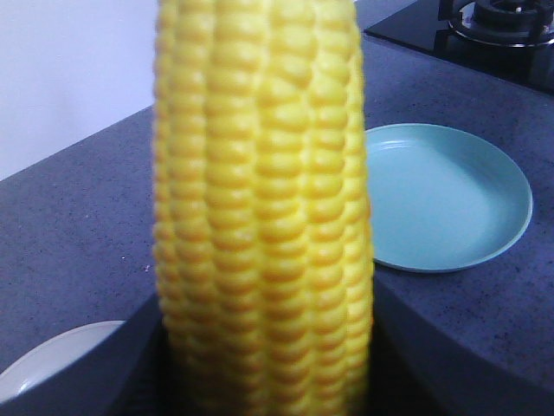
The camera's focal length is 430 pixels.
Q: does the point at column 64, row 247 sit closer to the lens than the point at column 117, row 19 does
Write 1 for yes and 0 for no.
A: 1
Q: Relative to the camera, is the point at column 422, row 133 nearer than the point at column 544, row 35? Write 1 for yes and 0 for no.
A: 1
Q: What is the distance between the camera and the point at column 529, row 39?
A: 24.0 in
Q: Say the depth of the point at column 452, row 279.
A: 14.5 in
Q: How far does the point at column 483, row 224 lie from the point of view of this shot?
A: 15.6 in
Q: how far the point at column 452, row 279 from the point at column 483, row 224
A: 2.6 in
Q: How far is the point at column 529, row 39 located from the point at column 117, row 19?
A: 22.5 in
